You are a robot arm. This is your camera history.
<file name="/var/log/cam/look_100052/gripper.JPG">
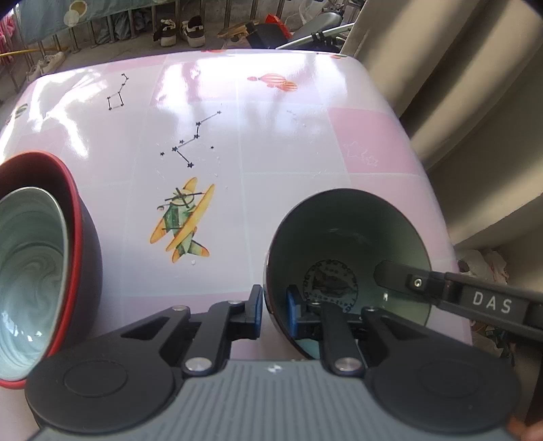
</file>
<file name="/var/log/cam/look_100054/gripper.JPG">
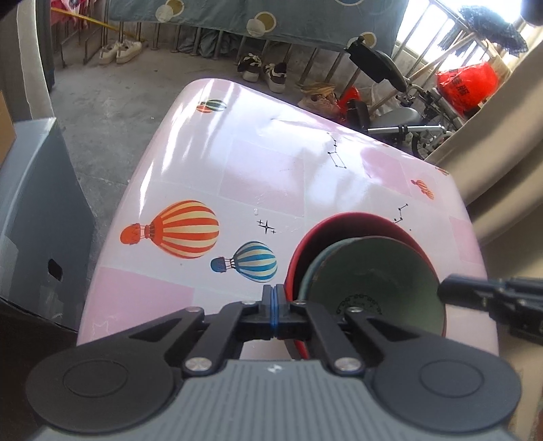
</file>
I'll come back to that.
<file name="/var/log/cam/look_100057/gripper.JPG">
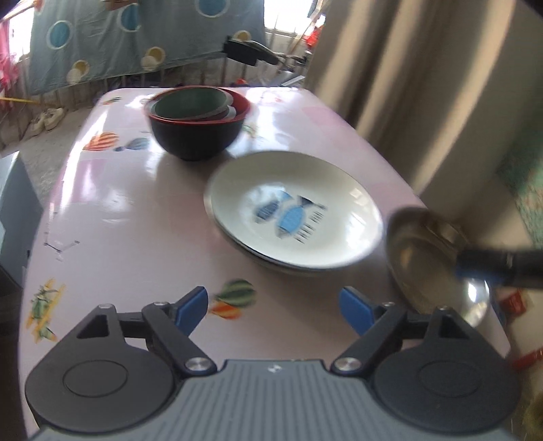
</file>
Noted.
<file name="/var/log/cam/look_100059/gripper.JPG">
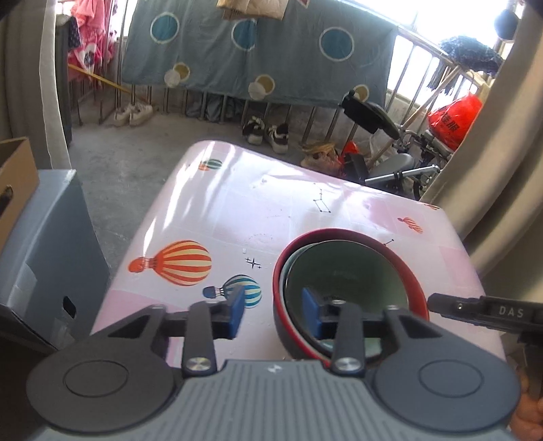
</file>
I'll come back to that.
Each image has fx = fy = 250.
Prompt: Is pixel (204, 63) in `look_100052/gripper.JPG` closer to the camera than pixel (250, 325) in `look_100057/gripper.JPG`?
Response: No

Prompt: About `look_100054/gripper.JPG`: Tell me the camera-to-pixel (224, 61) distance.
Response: ~136.2 centimetres

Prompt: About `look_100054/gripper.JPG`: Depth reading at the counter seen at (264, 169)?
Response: ~29.0 centimetres

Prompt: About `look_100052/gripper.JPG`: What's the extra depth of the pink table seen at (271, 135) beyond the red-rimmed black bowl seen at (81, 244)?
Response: ~13.5 centimetres

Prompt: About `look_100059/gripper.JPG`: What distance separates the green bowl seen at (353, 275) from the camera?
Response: ~22.2 centimetres

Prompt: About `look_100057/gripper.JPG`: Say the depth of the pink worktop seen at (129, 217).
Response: ~25.3 centimetres

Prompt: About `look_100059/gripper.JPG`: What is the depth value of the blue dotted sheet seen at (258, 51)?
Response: ~126.9 centimetres

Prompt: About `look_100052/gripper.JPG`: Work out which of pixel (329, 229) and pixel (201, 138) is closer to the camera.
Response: Pixel (329, 229)

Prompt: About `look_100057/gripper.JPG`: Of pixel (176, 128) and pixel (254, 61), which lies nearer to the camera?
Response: Pixel (176, 128)

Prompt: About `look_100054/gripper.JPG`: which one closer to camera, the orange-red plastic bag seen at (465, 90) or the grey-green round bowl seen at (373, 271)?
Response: The grey-green round bowl

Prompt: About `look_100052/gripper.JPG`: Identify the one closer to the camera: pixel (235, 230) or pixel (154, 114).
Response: Pixel (235, 230)

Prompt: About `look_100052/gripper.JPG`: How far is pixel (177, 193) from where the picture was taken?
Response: ~19.2 centimetres

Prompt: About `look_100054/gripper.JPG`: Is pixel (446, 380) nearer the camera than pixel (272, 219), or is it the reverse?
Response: Pixel (446, 380)

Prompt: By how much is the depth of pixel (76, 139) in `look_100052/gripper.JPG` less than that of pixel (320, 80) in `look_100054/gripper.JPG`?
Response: 120.6 centimetres

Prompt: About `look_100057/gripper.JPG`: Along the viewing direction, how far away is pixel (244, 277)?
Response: ~23.9 centimetres

